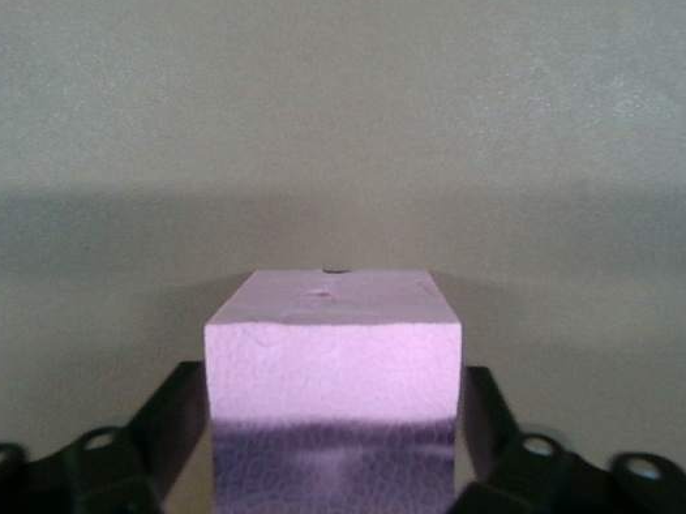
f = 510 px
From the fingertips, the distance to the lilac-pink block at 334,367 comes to 58 millimetres.
